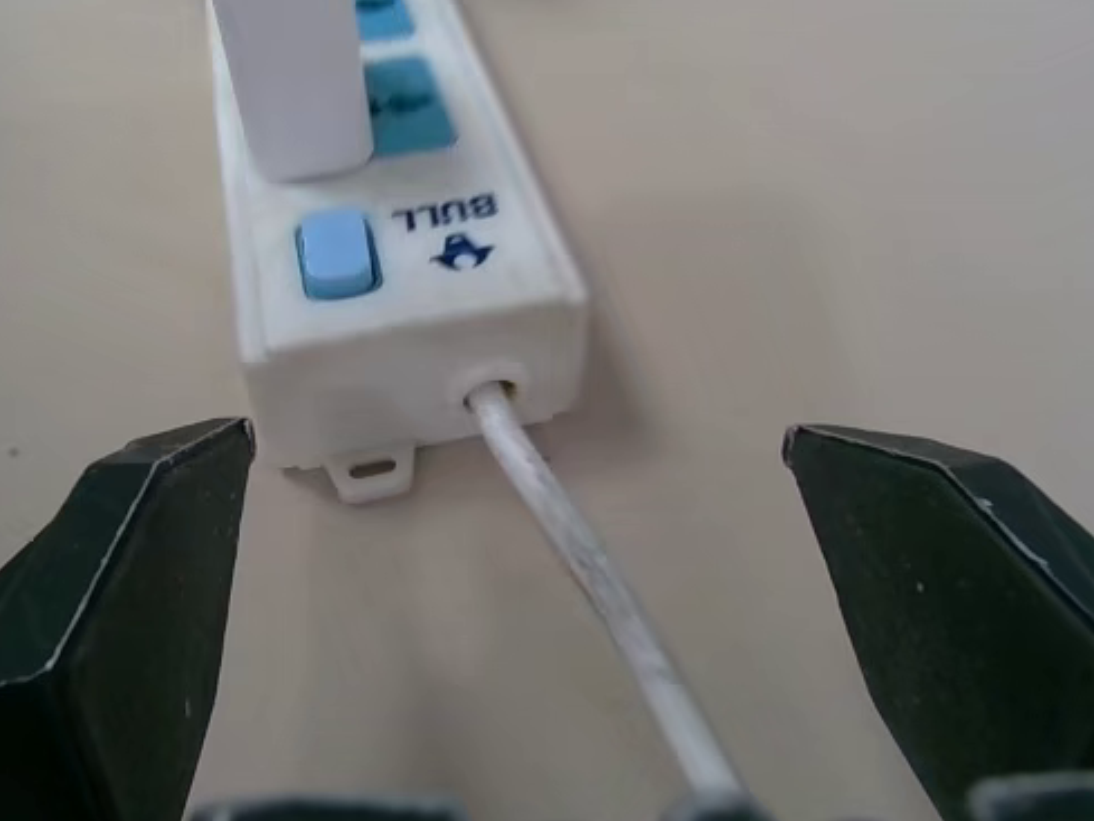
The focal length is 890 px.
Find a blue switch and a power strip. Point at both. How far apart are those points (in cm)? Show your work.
Blue switch: pixel (332, 251), depth ≈ 13.8 cm
Power strip: pixel (399, 251), depth ≈ 14.2 cm
Difference across the image ≈ 1.0 cm
Depth difference = 14.2 − 13.8 = 0.4 cm
Distance = √(difference across the image² + depth difference²) = √(1.0² + 0.4²) = 1.1 cm
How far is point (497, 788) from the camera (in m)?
0.122
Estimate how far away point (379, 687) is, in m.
0.133
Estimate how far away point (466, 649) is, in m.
0.138
